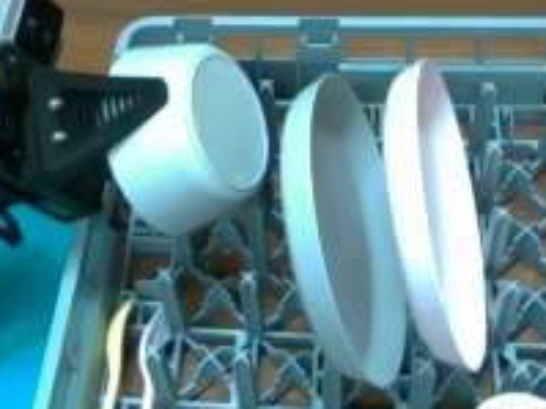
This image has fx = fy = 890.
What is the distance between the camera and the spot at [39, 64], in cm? I'd say 50 cm.
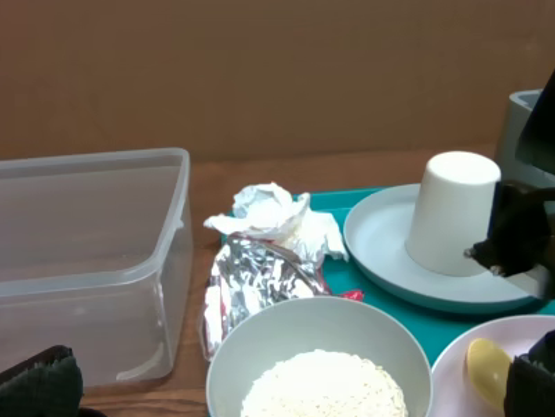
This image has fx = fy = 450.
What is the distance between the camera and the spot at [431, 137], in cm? I'd say 62 cm.
